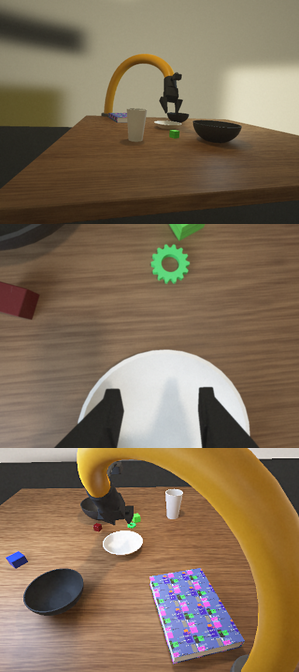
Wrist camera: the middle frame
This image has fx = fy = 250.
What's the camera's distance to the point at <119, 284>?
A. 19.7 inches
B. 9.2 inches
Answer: B
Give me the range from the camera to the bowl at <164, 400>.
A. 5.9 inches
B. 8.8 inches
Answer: B
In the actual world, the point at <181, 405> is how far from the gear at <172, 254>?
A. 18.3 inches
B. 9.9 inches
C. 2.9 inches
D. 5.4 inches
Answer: D
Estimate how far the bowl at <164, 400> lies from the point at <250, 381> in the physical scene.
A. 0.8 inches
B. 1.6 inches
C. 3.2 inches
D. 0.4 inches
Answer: C
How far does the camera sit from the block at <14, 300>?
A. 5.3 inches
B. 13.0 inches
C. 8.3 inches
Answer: C
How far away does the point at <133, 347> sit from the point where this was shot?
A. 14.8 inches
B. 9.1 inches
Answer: B
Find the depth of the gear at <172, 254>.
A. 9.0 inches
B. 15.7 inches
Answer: A
